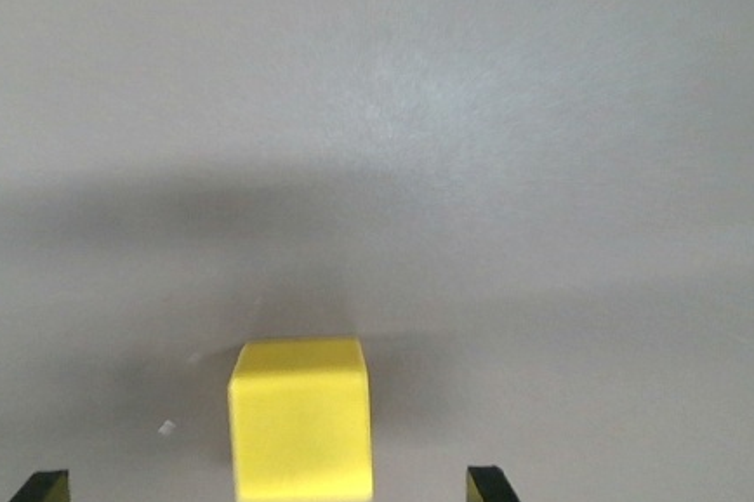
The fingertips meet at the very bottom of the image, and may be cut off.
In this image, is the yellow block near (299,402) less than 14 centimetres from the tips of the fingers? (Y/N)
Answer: Y.
